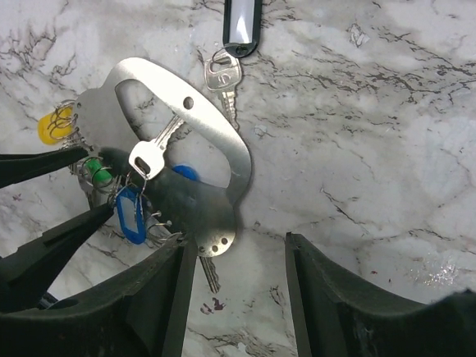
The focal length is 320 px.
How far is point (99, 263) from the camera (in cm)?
26.5
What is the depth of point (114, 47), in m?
0.219
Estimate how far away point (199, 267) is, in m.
0.223
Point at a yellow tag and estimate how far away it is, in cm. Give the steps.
Location: (54, 127)
Edge pixels: (51, 112), (61, 139)
Size in pixels = √((61 - 51)² + (139 - 112)²) = 29 px
Real size ≈ 2.4 cm
Depth = focal length × real size / size in pixels = 320 × 2.4 / 29 = 26.5 cm
